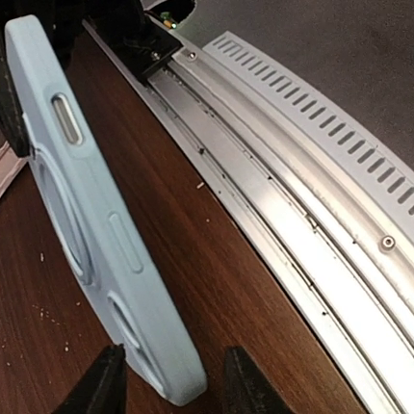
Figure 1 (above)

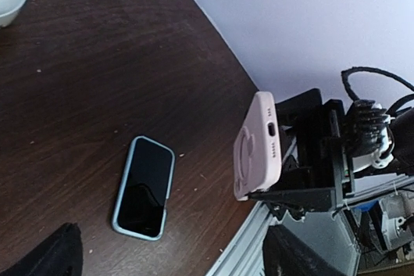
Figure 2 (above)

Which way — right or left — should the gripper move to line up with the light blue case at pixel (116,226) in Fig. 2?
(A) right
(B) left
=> (B)
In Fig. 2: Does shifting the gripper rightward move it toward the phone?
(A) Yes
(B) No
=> (B)
